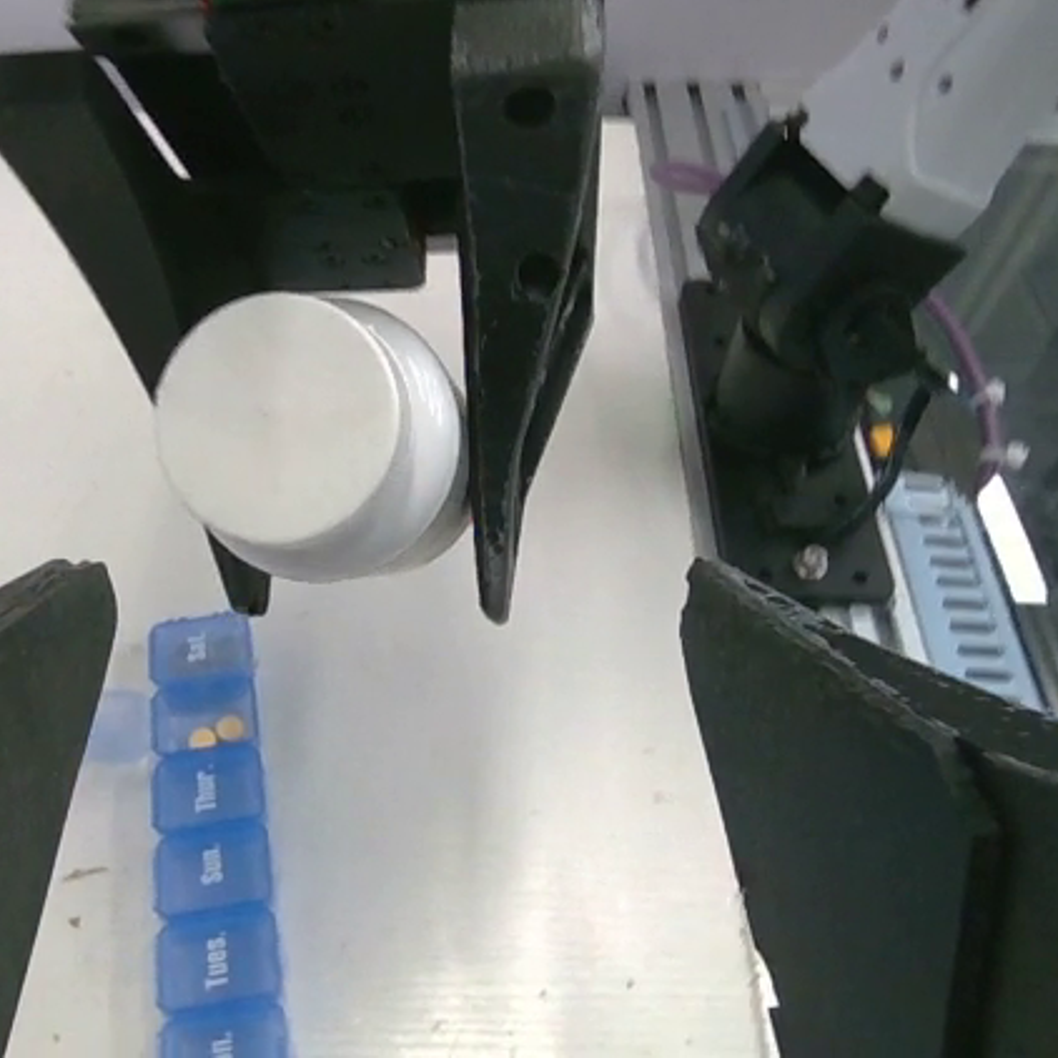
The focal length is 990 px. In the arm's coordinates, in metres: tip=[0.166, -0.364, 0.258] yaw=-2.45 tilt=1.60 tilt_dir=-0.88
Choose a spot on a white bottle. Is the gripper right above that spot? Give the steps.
White bottle: pixel (307, 412)
Spot straight below the gripper: (417, 983)
Gap right in the picture ~ -0.012 m
Gap up in the picture ~ 0.019 m
Picture right, in the arm's axes = (cos(yaw), sin(yaw)) = (cos(-2.45), sin(-2.45)) = (-0.770, -0.638)
Picture up, in the arm's axes = (-sin(yaw), cos(yaw)) = (0.638, -0.770)
Move = gap right * picture right + gap up * picture up = -0.012 * (-0.770, -0.638) + 0.019 * (0.638, -0.770) = (0.021, -0.007) m
Target = tip + move = (0.166, -0.364) + (0.021, -0.007) = (0.187, -0.371) m
Distance to move = sqrt(0.021**2 + (-0.007)**2) = 0.022 m
Lined up (within 0.02 m)? 0.022 >= 0.02, so no
